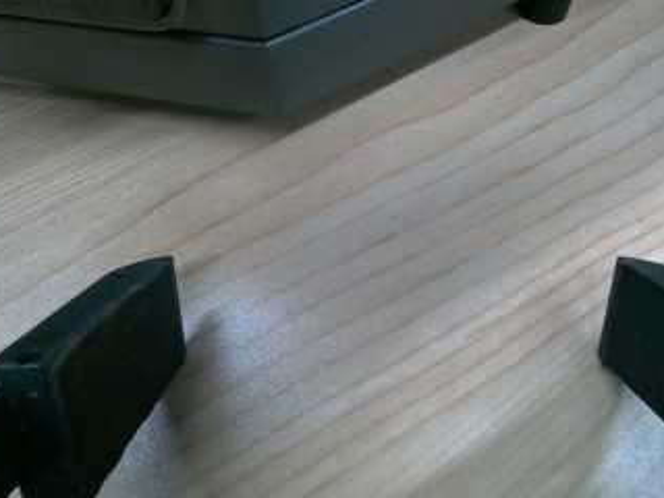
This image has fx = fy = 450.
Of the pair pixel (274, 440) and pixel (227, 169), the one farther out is pixel (227, 169).
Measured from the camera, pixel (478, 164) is 8.8 centimetres away.
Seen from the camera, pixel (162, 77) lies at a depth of 8.6 centimetres.
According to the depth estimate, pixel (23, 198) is 8.9 centimetres from the camera.
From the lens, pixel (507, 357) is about 7.0 centimetres away.
